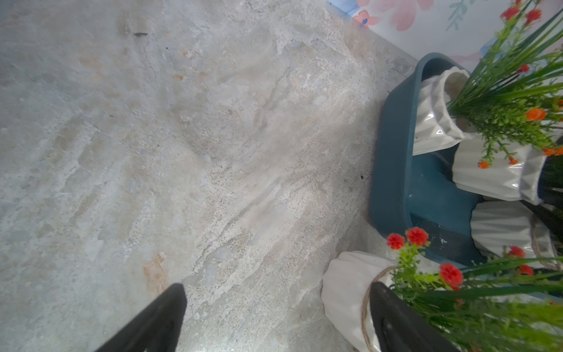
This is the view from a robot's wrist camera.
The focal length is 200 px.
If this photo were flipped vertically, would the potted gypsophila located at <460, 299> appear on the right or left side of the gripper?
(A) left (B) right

(B)

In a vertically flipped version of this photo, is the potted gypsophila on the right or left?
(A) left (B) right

(B)

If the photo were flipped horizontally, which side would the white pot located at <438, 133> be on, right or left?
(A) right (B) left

(B)

